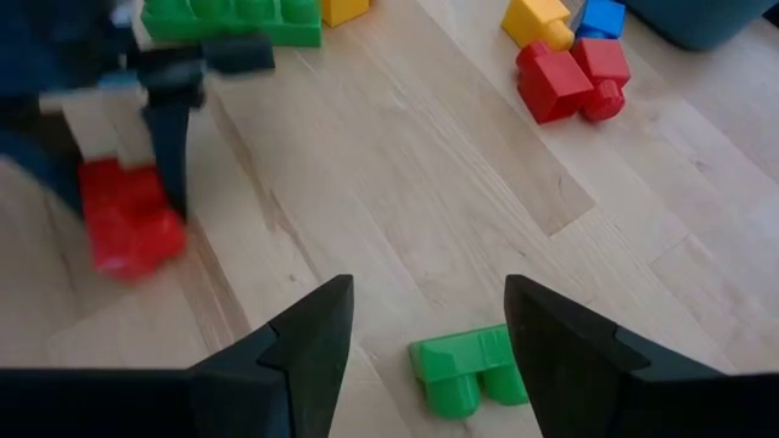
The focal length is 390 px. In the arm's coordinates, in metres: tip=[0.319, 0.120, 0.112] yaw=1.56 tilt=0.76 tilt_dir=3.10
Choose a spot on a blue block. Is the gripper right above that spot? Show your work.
Blue block: pixel (599, 22)
Going straight down, the gripper lands at: (402, 340)
Gap right in the image ≈ 0.153 m
Gap up in the image ≈ 0.239 m
Image right, in the arm's axes = (cos(yaw), sin(yaw)) = (cos(1.56), sin(1.56)) = (0.011, 1.000)
Image up, in the arm's axes = (-sin(yaw), cos(yaw)) = (-1.000, 0.011)
Move = gap right × image right + gap up × image up = 0.153 × (0.011, 1.000) + 0.239 × (-1.000, 0.011) = (-0.237, 0.156) m
Goal = tip + move = (0.319, 0.120) + (-0.237, 0.156) = (0.082, 0.276) m
Length of the move = √((-0.237)² + 0.156²) = 0.284 m
Lined up (within 0.02 m)? 0.284 ≥ 0.02, so no
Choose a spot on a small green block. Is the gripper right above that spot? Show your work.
Small green block: pixel (179, 20)
Going straight down, the gripper lands at: (402, 340)
Gap right in the image ≈ -0.161 m
Gap up in the image ≈ 0.215 m
Image right, in the arm's axes = (cos(yaw), sin(yaw)) = (cos(1.56), sin(1.56)) = (0.011, 1.000)
Image up, in the arm's axes = (-sin(yaw), cos(yaw)) = (-1.000, 0.011)
Move = gap right × image right + gap up × image up = -0.161 × (0.011, 1.000) + 0.215 × (-1.000, 0.011) = (-0.217, -0.159) m
Goal = tip + move = (0.319, 0.120) + (-0.217, -0.159) = (0.102, -0.039) m
Length of the move = √((-0.217)² + (-0.159)²) = 0.269 m
Lined up (within 0.02 m)? 0.269 ≥ 0.02, so no
